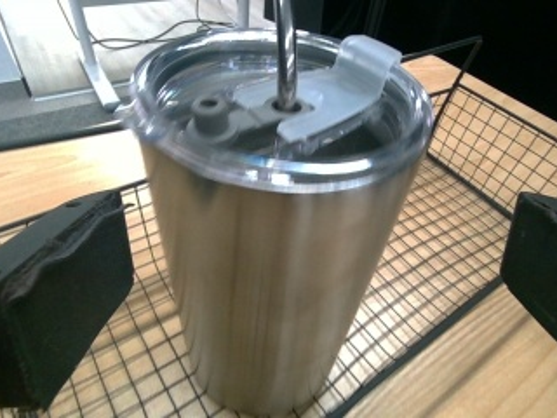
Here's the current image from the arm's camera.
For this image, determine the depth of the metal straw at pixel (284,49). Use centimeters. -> About 11.1 cm.
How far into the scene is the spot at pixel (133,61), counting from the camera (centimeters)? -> Its depth is about 181.5 cm.
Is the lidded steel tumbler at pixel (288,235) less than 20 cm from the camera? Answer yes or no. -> yes
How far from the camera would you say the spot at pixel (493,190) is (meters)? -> The camera is 0.348 m from the spot at pixel (493,190).
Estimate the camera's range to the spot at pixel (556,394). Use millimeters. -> It's about 218 mm away.
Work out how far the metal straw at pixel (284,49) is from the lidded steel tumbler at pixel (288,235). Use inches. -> Close to 2.2 in.
